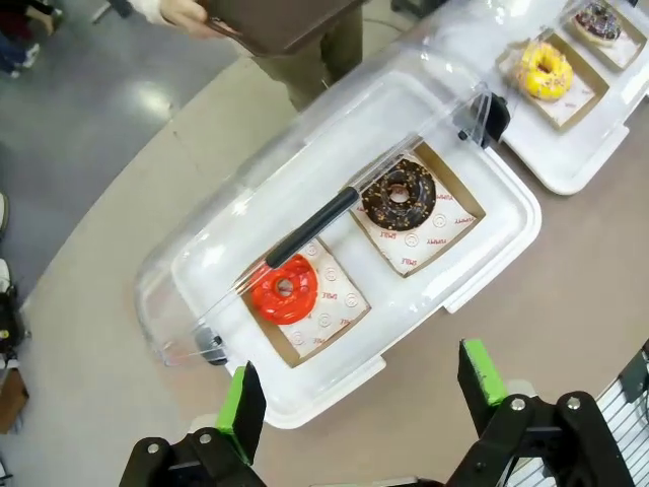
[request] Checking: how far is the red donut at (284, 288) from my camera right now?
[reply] Approximately 0.466 m.
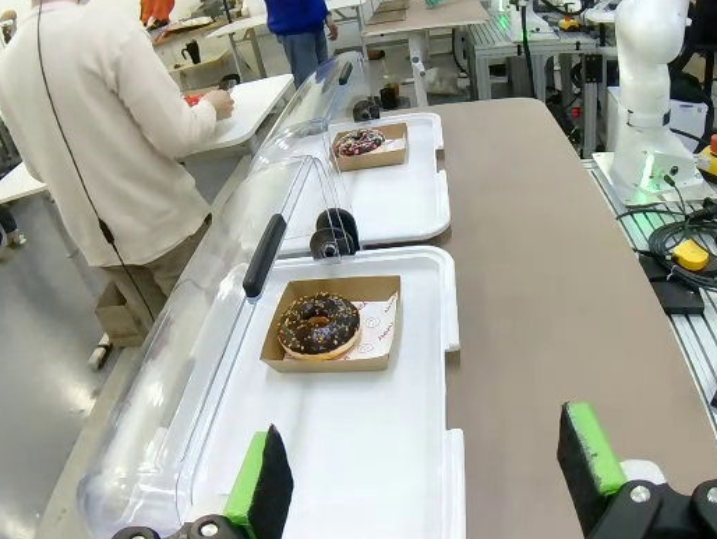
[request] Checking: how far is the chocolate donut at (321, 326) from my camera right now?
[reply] Approximately 0.557 m.
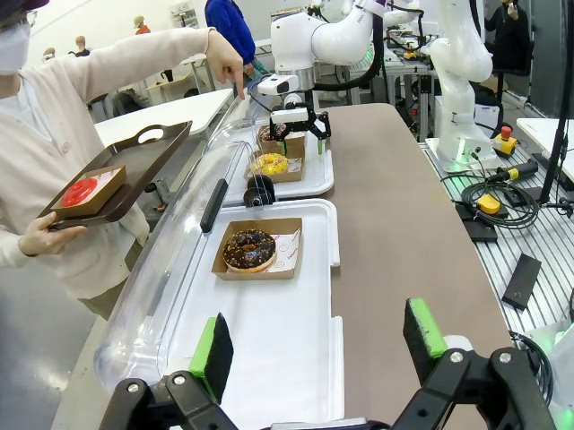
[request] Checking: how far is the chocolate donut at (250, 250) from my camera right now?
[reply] Approximately 0.554 m.
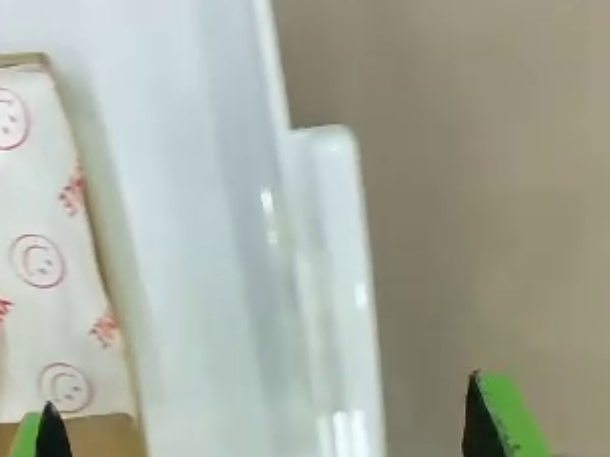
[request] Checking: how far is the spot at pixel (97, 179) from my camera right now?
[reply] Approximately 0.197 m.
